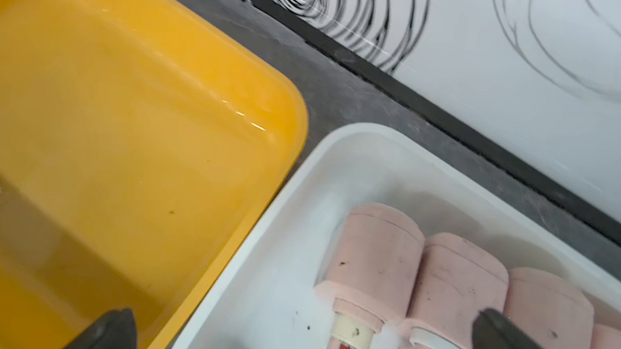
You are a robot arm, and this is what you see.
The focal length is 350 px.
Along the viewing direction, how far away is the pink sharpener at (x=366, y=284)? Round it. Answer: about 21cm
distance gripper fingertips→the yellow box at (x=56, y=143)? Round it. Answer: about 32cm
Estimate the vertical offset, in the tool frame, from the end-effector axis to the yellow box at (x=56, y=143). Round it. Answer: 7cm down
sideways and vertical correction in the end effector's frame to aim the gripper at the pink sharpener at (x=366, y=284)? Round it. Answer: 4cm to the right, 9cm down
